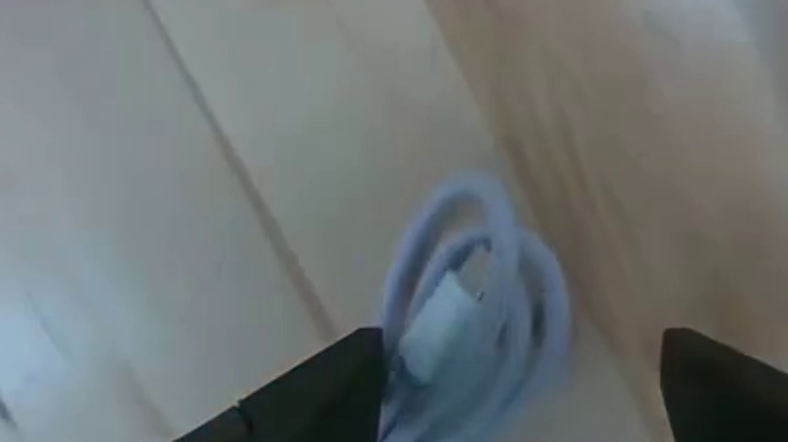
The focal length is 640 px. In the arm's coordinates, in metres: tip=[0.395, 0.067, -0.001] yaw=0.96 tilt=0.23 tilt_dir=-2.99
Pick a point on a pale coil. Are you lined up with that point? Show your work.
Pale coil: at (466, 327)
Going straight down, the gripper lands at: (529, 335)
Offset right in the picture ≈ -0.011 m
Offset up in the picture ≈ 0.002 m
Picture right, in the arm's axes = (cos(yaw), sin(yaw)) = (cos(0.96), sin(0.96)) = (0.574, 0.819)
Picture up, in the arm's axes = (-sin(yaw), cos(yaw)) = (-0.819, 0.574)
Move = offset right · picture right + offset up · picture up = -0.011 · (0.574, 0.819) + 0.002 · (-0.819, 0.574) = (-0.008, -0.008) m
New position = tip + move = (0.395, 0.067) + (-0.008, -0.008) = (0.387, 0.059) m
Distance to move = √((-0.008)² + (-0.008)²) = 0.011 m
Lined up (within 0.02 m)? 0.011 < 0.02, so yes
